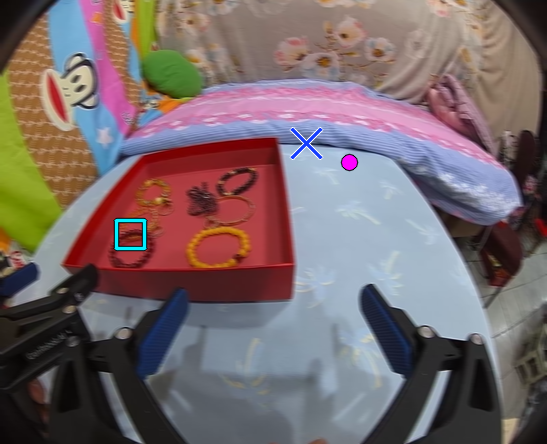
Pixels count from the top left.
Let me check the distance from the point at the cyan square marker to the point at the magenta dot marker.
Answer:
about 35.7 centimetres
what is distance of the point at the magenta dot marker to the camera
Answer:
about 34.6 centimetres
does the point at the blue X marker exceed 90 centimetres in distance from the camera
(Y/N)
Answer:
N
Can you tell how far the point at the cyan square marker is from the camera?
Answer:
about 21.7 centimetres
